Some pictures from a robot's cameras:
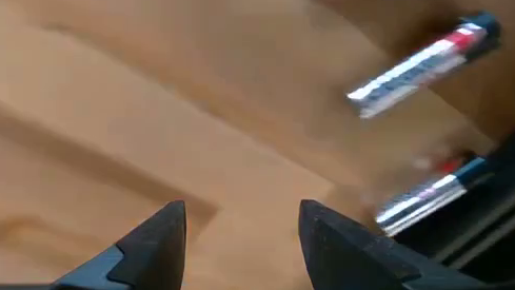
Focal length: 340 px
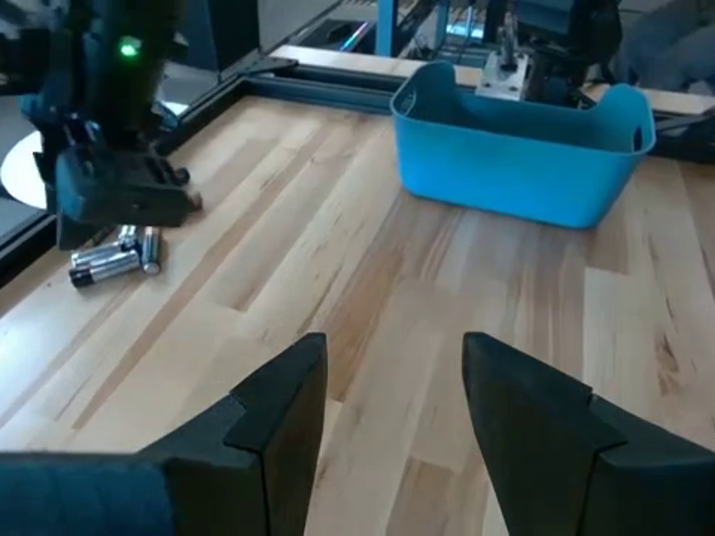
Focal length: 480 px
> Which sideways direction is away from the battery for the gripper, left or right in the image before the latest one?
left
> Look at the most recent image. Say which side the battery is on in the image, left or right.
left
